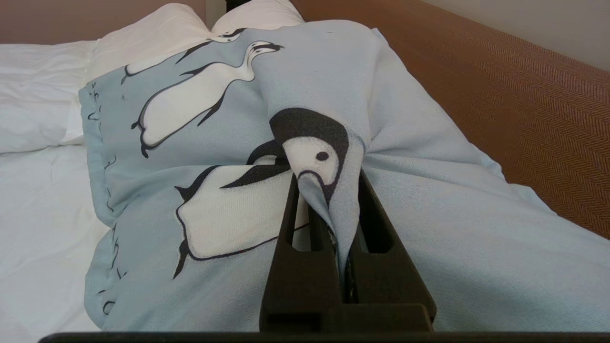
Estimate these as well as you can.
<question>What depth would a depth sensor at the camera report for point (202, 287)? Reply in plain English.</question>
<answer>The range from the camera to point (202, 287) is 11.5 cm.</answer>
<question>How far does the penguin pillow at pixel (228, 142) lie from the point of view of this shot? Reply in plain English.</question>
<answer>The image puts the penguin pillow at pixel (228, 142) at a depth of 15.6 cm.</answer>
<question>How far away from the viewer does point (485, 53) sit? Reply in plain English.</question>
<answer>Relative to the camera, point (485, 53) sits at a depth of 47.0 cm.</answer>
